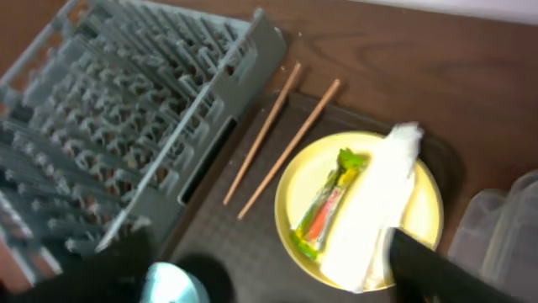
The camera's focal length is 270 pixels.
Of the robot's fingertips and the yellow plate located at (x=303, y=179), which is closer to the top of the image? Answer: the yellow plate located at (x=303, y=179)
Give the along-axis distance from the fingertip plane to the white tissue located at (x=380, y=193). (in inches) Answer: around 7.5 in
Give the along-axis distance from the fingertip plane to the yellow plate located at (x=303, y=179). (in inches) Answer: around 9.7 in
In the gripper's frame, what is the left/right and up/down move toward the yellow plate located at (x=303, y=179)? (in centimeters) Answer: right by 4.8 cm; down by 11.7 cm
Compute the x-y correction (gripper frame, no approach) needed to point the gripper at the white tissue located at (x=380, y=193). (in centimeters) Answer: right by 12.8 cm; down by 10.1 cm
